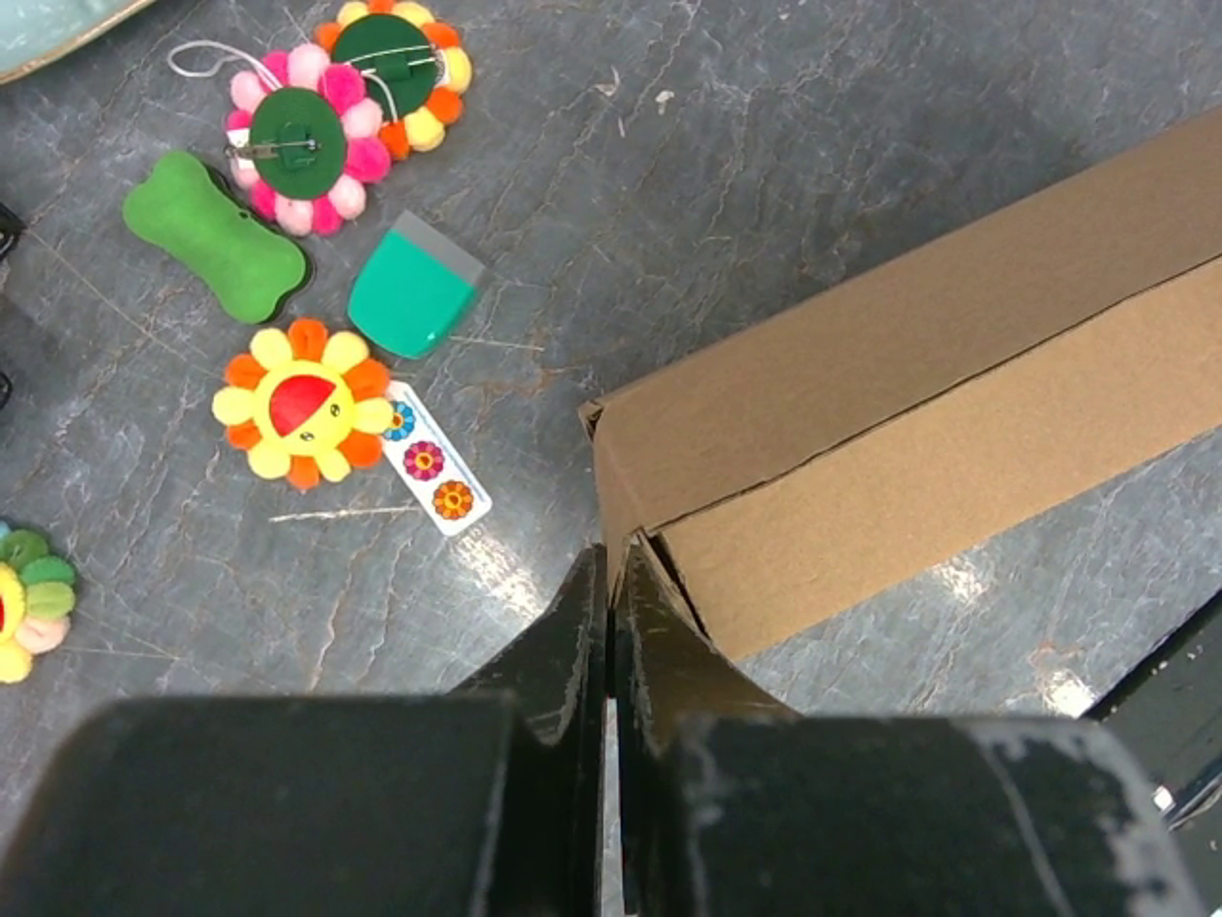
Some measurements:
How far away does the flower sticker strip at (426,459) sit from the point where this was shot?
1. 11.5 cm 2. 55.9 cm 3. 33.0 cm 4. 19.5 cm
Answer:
3
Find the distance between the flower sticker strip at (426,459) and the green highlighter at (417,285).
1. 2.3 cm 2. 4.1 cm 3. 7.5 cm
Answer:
3
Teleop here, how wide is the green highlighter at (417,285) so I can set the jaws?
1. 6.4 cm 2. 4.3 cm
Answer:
2
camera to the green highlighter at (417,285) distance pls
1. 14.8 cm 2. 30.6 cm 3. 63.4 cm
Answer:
2
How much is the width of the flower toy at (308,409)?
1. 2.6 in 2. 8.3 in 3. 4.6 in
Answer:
1
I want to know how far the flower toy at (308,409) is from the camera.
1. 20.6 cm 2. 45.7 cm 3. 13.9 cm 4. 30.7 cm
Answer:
4
